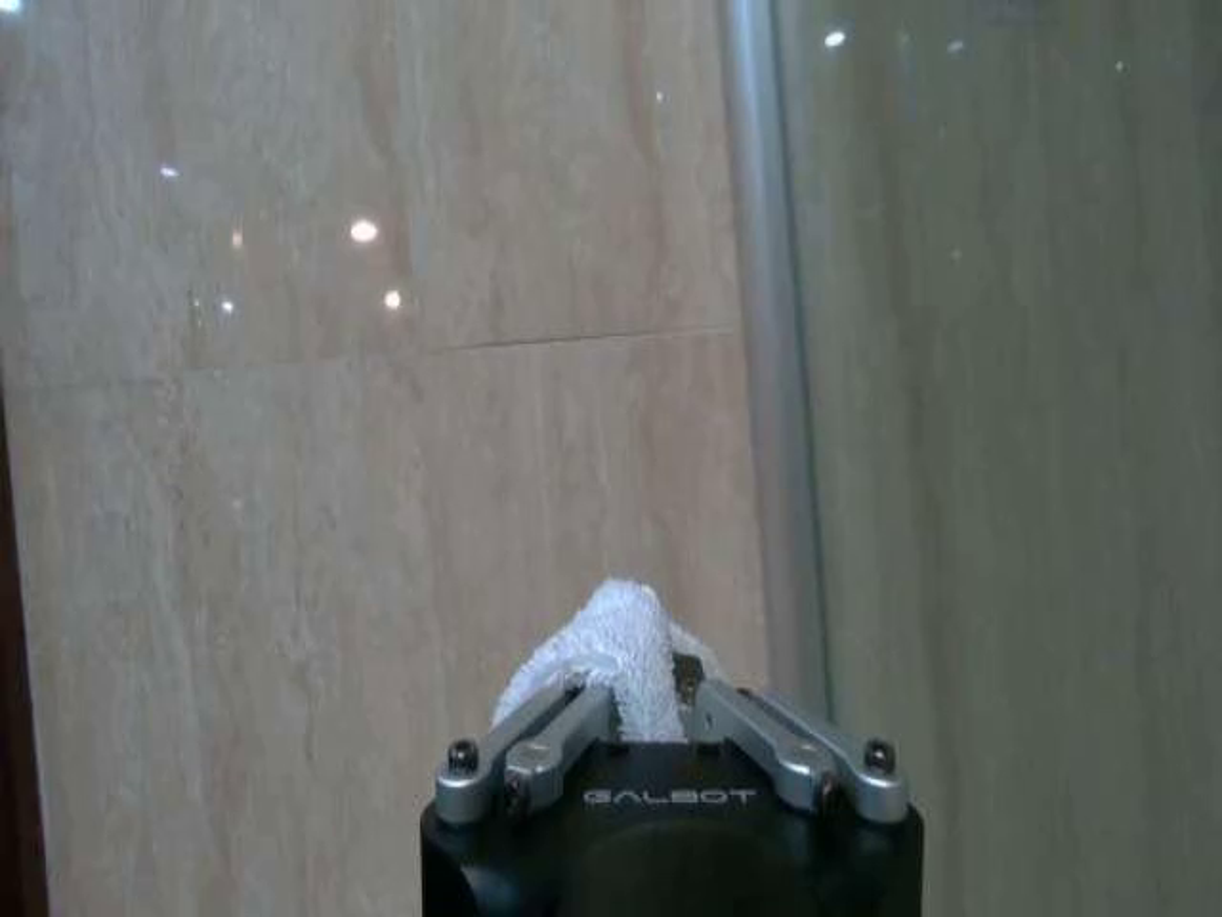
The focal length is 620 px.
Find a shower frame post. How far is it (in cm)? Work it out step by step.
Location: (764, 344)
Edges: (746, 361), (803, 356)
Size in pixels = √((803 − 746)² + (361 − 356)²) = 57 px
Physical size ≈ 4.6 cm
Distance from the camera = focal length × physical size ÷ size in pixels = 620 × 4.6 ÷ 57 = 50.0 cm
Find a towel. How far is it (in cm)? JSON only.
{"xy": [608, 652], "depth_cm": 17.3}
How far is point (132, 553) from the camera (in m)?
0.407
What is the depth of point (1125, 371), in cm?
62.4
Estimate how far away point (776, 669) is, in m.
0.505
